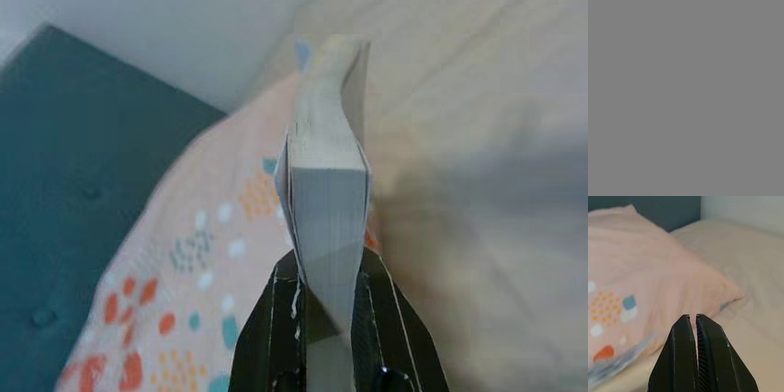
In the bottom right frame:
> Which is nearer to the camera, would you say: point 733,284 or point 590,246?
Point 590,246, I think.
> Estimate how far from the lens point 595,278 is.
Looks like 44.4 centimetres.
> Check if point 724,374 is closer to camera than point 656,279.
Yes.
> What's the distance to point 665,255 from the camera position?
Estimated at 55.0 centimetres.
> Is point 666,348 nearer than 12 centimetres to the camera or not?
Yes.
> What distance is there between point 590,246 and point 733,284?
I'd say 34.5 centimetres.
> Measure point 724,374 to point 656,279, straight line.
Roughly 42.8 centimetres.
